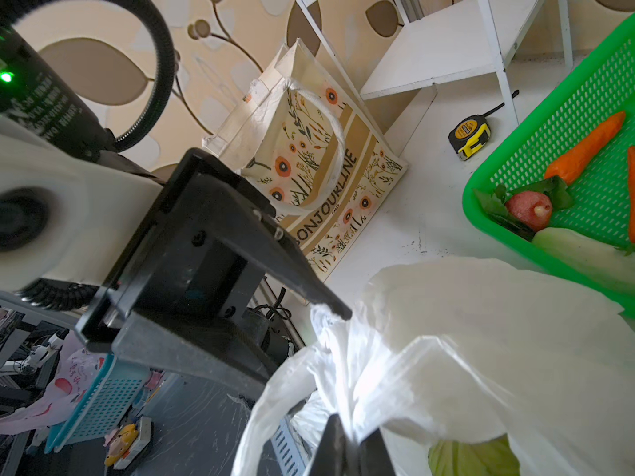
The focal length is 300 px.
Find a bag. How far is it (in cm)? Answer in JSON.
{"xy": [297, 139], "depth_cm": 49.2}
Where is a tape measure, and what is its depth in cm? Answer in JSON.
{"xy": [469, 136], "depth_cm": 54.6}
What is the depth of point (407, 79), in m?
0.516
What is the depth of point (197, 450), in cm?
58.5
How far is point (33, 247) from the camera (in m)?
0.091
